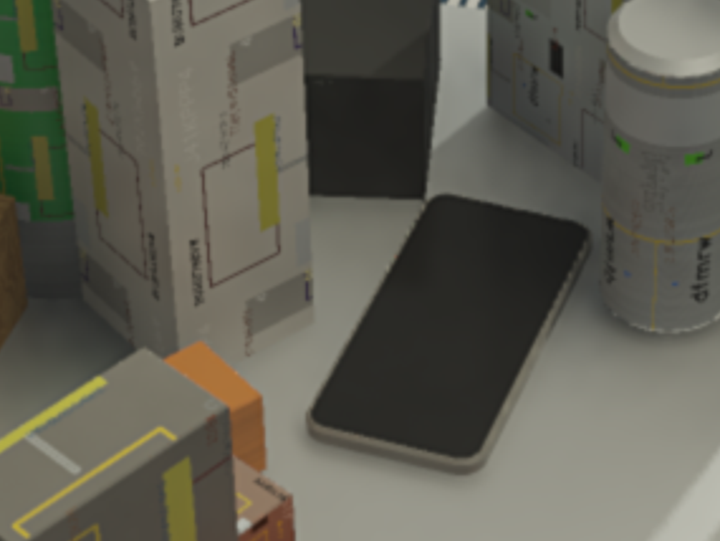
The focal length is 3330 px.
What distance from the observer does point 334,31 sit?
135.0cm

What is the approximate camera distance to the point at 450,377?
1273 millimetres

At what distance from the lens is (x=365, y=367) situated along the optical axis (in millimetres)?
1278

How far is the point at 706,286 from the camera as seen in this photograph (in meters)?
1.285

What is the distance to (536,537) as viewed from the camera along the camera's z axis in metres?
1.218

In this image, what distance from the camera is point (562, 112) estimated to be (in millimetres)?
1370

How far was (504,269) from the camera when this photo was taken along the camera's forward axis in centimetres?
132.0

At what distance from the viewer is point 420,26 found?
1351 millimetres
